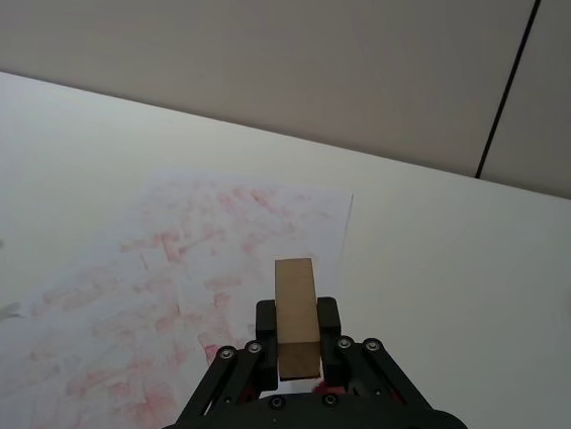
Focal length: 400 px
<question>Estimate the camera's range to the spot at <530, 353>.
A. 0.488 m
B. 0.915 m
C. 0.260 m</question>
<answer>C</answer>
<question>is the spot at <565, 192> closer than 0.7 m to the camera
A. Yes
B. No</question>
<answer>A</answer>
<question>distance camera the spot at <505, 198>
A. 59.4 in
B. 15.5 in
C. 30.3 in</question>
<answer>B</answer>
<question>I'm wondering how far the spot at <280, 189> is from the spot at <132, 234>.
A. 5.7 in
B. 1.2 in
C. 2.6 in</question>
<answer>A</answer>
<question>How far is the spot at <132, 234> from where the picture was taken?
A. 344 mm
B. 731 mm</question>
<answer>A</answer>
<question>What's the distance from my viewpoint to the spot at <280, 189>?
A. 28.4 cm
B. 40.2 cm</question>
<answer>B</answer>
